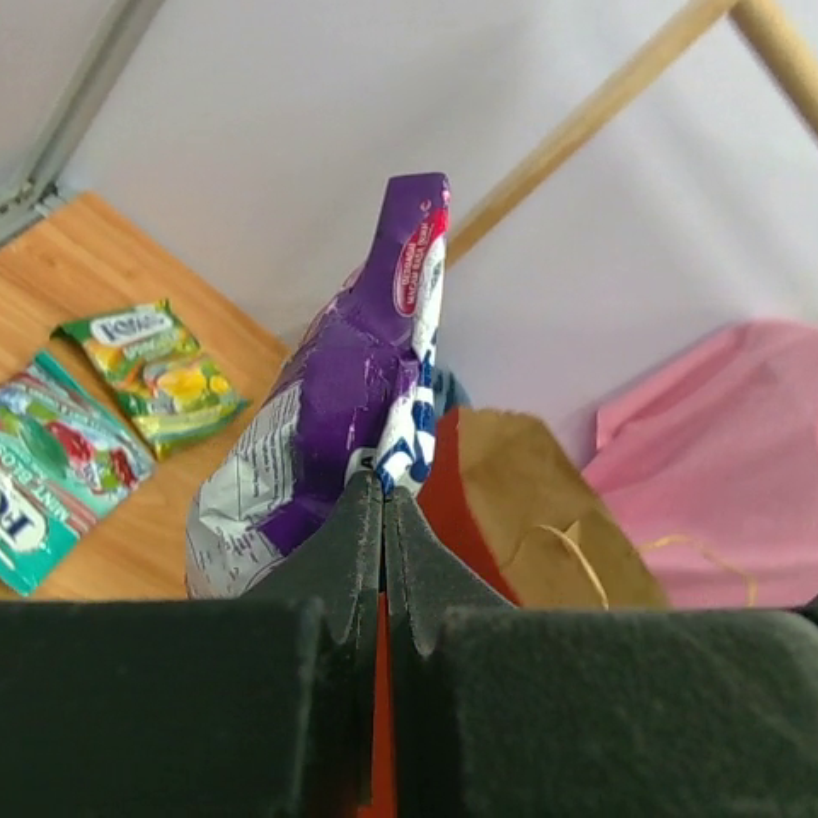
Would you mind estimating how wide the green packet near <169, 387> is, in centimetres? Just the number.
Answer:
14.6
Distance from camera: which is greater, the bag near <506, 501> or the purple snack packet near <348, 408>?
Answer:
bag
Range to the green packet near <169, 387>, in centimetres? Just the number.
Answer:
61.2
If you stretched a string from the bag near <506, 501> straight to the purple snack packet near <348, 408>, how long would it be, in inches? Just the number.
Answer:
14.4
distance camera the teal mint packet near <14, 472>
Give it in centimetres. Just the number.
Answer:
45.7
